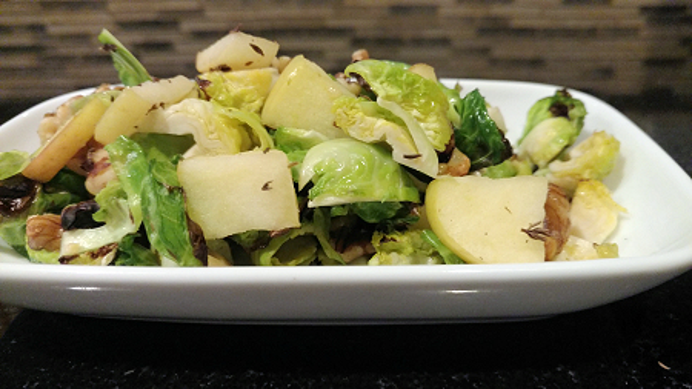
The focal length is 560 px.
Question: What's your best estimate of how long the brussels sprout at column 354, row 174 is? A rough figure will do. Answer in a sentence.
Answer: The real-world length of the brussels sprout at column 354, row 174 comes to approximately 1 inch.

